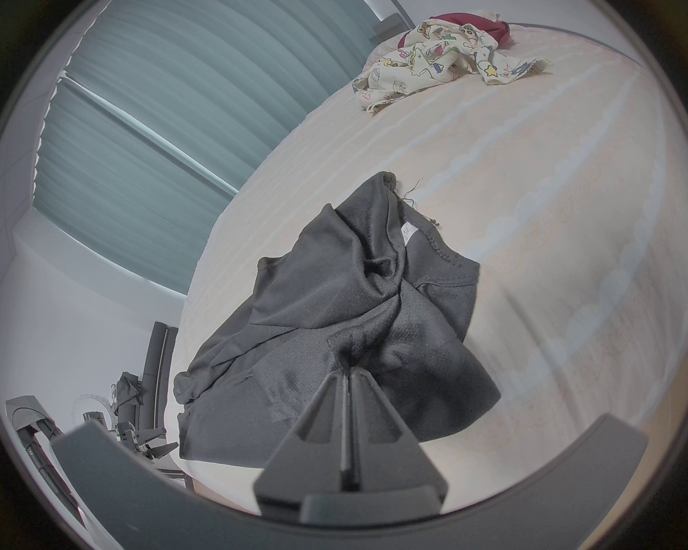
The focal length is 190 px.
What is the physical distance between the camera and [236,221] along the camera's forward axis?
621mm

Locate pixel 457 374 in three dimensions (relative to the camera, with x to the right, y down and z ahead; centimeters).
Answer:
(5.6, 4.8, 7.5)

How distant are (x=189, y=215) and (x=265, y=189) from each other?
1464 mm

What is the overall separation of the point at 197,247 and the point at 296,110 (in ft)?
5.31

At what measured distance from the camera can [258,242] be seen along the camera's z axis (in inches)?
13.96

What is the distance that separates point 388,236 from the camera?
0.14m

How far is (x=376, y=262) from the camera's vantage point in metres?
0.12

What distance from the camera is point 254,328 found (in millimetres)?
192

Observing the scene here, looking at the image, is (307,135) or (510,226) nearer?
(510,226)

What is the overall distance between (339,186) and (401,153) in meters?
0.09

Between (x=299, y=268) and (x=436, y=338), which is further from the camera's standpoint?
(x=299, y=268)

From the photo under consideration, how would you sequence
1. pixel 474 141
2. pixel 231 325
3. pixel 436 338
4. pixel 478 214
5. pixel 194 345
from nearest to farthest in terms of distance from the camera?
1. pixel 436 338
2. pixel 478 214
3. pixel 474 141
4. pixel 231 325
5. pixel 194 345

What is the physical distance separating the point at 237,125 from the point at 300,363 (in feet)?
5.37

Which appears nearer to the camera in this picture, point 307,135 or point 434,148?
point 434,148

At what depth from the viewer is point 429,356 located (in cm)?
8.5

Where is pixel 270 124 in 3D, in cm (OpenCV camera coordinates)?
(-54.6, -112.2, 108.6)

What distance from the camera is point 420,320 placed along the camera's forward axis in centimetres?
9.2

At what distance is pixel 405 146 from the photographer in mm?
195

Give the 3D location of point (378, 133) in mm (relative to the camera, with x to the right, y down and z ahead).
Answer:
(56, -226, 250)

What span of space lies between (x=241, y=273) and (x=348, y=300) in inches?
12.27

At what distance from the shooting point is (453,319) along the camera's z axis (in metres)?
0.09

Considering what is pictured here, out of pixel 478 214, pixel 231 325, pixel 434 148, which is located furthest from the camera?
pixel 231 325

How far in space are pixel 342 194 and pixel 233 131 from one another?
1.49 meters
